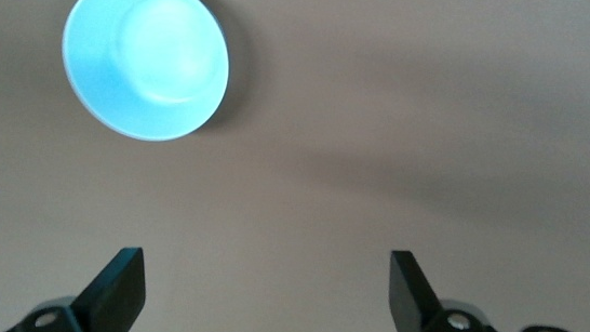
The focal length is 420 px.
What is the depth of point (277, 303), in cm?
41.3
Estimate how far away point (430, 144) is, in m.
0.347
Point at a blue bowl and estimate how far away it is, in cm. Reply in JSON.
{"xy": [146, 57], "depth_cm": 33.4}
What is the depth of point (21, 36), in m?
0.338
